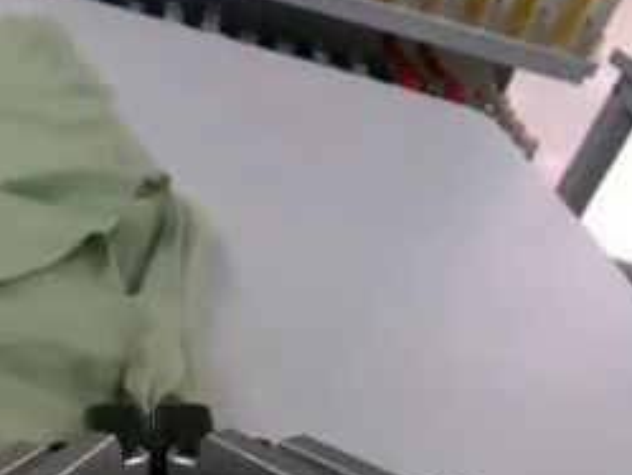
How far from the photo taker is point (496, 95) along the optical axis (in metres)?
1.69

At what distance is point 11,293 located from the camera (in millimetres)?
282

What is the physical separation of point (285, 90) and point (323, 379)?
1.104 feet

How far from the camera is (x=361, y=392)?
1.102ft

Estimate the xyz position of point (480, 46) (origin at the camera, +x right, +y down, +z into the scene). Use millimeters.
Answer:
(255, -307, 1445)

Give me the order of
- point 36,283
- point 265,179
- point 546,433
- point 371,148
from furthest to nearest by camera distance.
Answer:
point 371,148 → point 265,179 → point 546,433 → point 36,283

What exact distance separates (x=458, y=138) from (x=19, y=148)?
1.242 feet

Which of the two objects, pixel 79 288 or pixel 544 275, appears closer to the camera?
pixel 79 288

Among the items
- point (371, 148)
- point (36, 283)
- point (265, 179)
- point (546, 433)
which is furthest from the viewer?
point (371, 148)

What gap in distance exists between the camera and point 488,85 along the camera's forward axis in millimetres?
1749

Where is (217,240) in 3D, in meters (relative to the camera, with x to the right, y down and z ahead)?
(-0.048, 0.001, 0.398)

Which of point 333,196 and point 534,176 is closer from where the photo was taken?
point 333,196

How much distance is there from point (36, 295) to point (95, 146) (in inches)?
5.73

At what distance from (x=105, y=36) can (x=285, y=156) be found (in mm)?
180

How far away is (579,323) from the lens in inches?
18.18

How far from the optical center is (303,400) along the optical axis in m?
0.32

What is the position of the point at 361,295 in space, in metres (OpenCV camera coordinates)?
(0.019, 0.027, 0.402)

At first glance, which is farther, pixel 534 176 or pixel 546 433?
pixel 534 176

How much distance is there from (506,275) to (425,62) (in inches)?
47.67

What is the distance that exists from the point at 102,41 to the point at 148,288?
1.049 feet

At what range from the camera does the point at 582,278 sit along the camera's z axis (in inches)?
20.23

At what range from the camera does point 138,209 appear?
1.160 feet

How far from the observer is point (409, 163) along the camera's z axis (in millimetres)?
585
